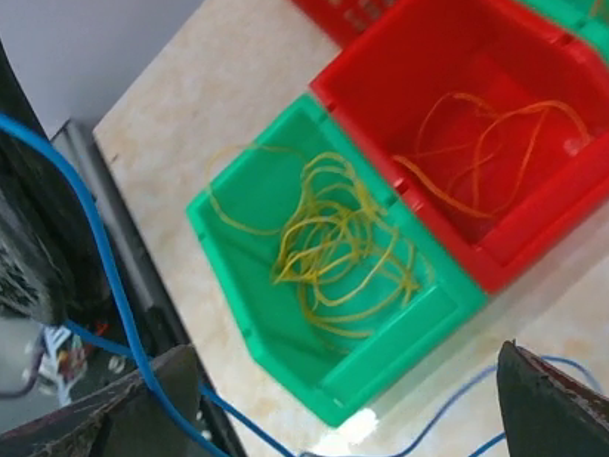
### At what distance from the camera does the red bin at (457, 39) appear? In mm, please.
402 mm.

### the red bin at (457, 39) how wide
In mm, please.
120 mm.

